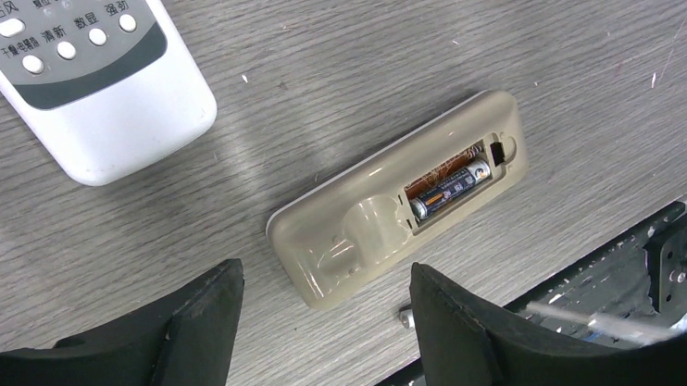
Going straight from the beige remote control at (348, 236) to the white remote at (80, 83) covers 10.6 centimetres.
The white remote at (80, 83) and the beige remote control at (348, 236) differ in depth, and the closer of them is the white remote.
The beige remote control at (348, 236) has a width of 4.7 centimetres.
